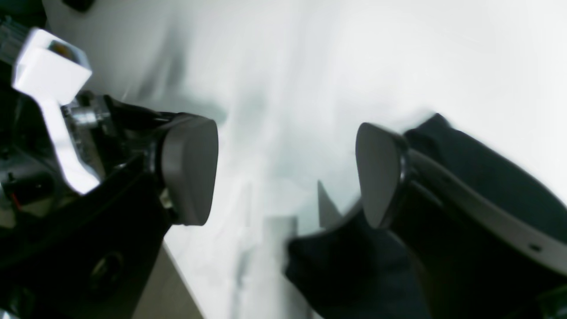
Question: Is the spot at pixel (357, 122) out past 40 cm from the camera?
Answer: No

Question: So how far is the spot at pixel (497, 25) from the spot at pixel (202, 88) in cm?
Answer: 33.9 cm

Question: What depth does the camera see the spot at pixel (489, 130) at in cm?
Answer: 22.0 cm

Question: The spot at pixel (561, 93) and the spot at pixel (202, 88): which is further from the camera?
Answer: The spot at pixel (202, 88)

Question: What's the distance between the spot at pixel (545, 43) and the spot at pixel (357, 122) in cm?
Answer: 18.1 cm

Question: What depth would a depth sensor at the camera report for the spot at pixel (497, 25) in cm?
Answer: 23.4 cm

